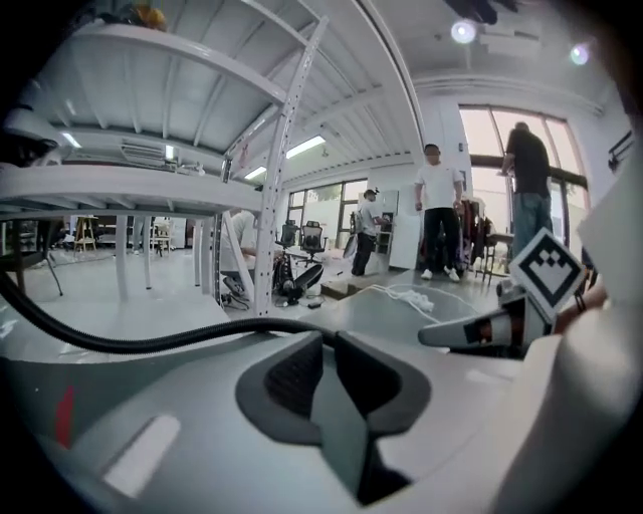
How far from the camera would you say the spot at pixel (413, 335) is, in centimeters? 42 cm, roughly.
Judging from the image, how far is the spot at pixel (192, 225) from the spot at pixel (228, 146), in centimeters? Roughly 503 cm.
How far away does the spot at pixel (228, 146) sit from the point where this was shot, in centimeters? Approximately 62 cm.
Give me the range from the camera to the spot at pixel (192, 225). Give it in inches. 154 in, roughly.
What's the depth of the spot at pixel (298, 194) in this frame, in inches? 209 in or so.
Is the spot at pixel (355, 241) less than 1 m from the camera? Nope.
